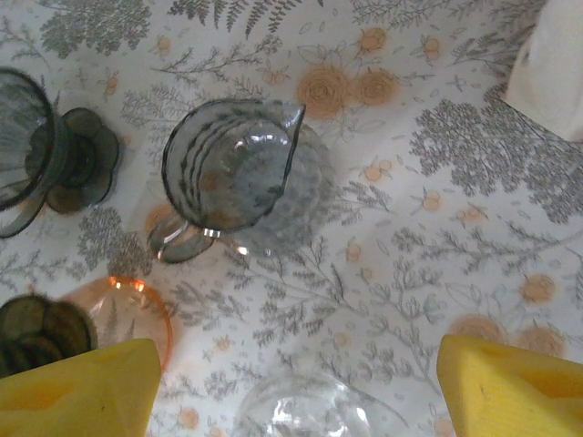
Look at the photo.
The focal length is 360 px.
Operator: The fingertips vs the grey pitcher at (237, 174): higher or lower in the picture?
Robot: lower
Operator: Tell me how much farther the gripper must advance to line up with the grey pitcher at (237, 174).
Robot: 8.5in
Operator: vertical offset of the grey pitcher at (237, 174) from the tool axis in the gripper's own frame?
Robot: down by 0.8in
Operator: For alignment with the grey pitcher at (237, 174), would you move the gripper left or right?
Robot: left
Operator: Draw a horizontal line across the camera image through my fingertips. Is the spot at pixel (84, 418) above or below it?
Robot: below
